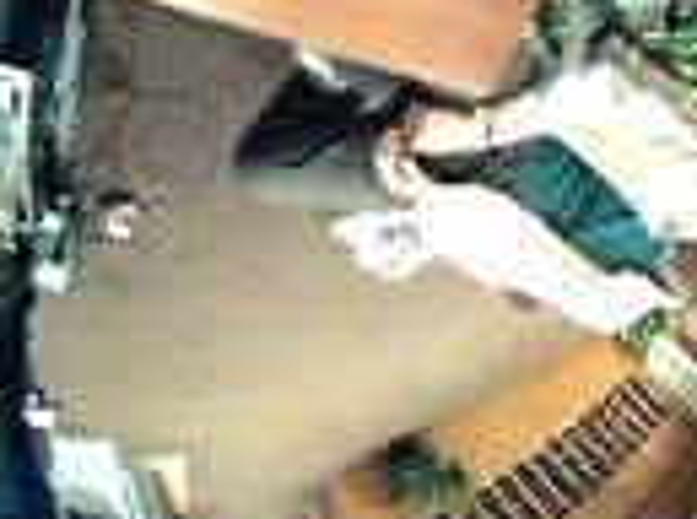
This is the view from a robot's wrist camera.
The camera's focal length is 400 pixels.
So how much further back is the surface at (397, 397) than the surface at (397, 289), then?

Around 121 cm deeper.

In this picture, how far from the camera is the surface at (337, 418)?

It's roughly 324 cm from the lens.

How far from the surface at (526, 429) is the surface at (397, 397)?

Best guess: 216 cm.

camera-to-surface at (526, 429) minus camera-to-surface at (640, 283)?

389 cm farther.

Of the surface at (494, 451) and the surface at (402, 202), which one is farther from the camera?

The surface at (494, 451) is farther.

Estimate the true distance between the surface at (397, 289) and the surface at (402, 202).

Best guess: 145 cm.

